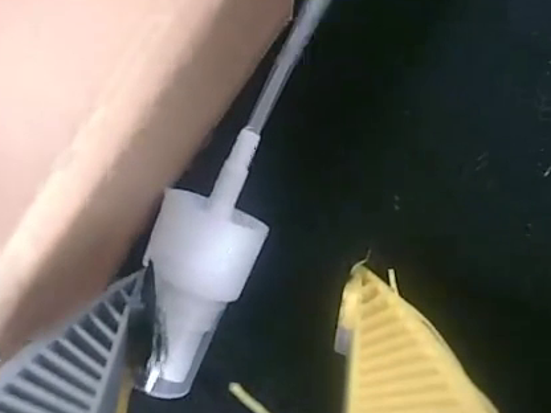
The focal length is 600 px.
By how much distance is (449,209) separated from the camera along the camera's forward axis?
0.454ft

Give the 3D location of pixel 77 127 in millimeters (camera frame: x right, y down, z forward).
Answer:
(-48, -19, 141)

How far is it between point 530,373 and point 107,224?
0.10 metres

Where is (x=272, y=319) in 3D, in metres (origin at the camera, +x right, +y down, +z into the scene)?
(-0.001, 0.026, 0.139)

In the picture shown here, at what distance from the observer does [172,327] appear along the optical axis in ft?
0.40

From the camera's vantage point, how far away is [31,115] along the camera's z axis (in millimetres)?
143

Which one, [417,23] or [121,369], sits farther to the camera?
[417,23]

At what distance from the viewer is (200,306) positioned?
0.403ft

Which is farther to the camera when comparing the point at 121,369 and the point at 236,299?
the point at 236,299

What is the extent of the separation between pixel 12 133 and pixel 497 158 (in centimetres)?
11.3

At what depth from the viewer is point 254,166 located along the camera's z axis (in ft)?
0.47

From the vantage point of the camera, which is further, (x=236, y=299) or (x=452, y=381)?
(x=236, y=299)

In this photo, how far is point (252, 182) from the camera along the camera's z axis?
14.2cm

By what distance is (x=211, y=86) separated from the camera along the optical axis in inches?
4.86

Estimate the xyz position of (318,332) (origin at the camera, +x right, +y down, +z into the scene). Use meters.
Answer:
(0.010, 0.029, 0.138)

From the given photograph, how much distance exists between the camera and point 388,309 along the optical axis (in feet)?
0.38

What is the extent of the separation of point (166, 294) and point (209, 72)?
0.05 metres

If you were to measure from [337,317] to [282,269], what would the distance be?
0.63 inches

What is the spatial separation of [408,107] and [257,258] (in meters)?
0.05

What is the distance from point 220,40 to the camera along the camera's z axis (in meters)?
0.11

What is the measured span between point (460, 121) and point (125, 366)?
9.0cm
